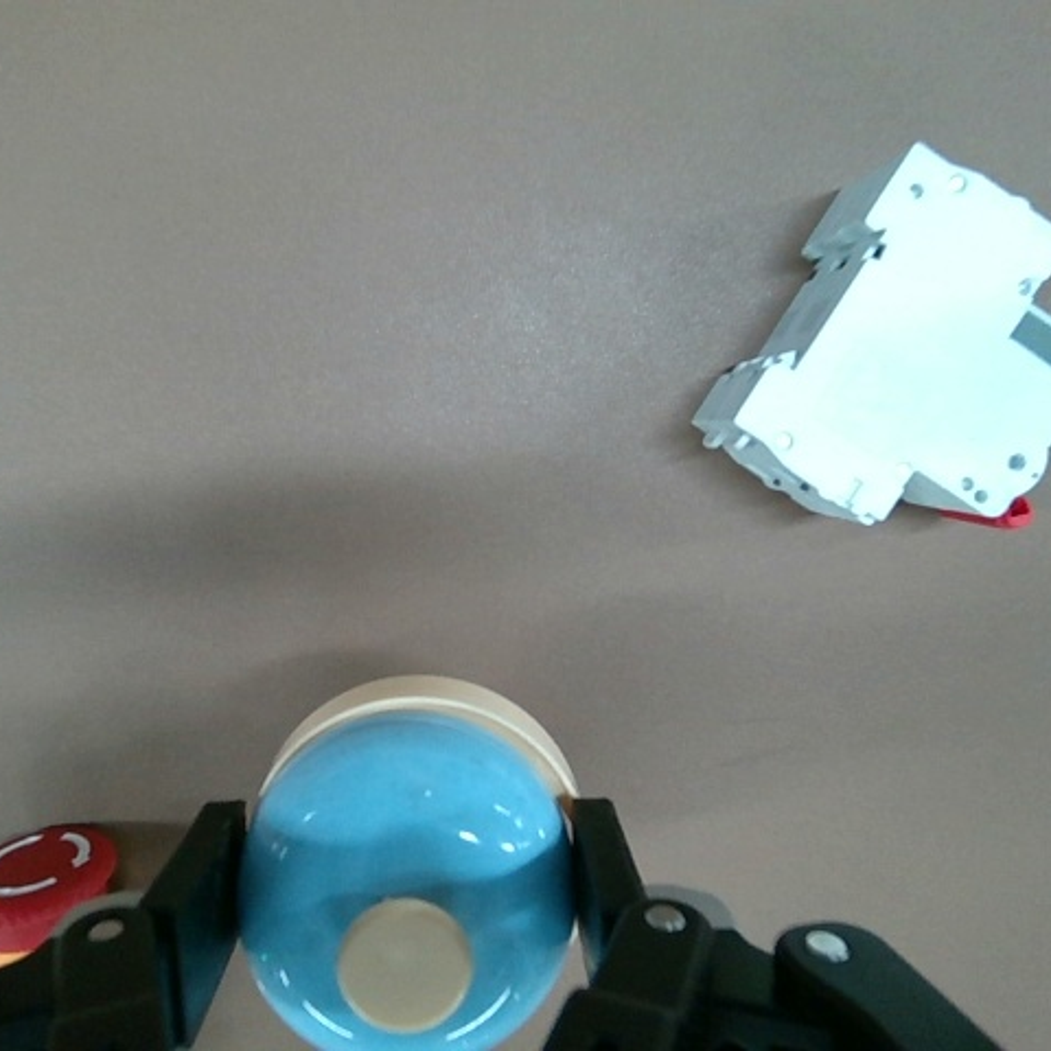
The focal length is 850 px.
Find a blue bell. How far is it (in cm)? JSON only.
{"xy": [408, 885], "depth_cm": 12.4}
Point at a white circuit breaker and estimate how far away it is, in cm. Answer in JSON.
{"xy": [907, 340], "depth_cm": 18.7}
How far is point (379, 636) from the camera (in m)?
0.227
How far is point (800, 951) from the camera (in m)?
0.104
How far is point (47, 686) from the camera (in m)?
0.227
